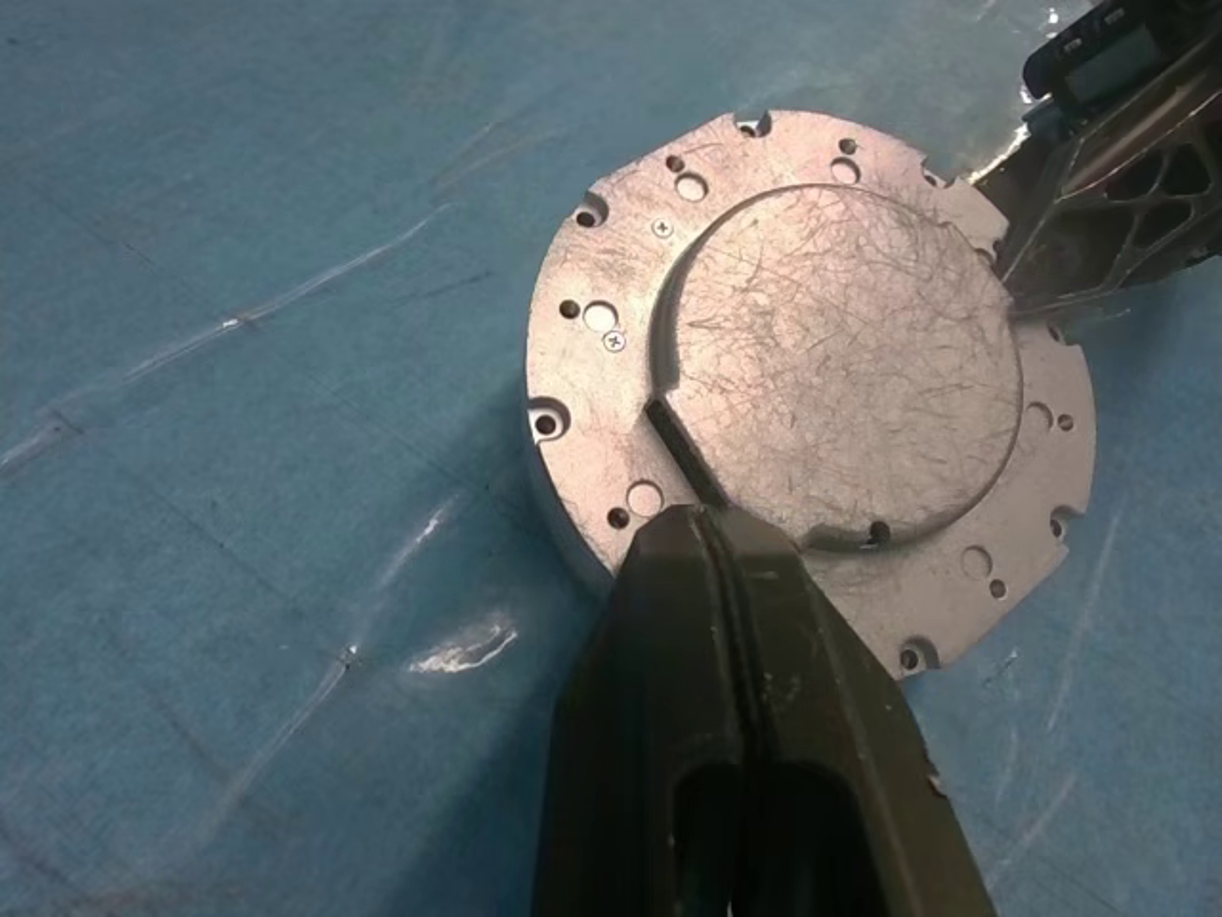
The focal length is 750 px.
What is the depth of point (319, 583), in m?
0.127
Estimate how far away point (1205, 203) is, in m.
0.128
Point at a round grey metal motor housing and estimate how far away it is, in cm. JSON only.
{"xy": [774, 329], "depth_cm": 11.2}
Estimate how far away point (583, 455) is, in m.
0.106
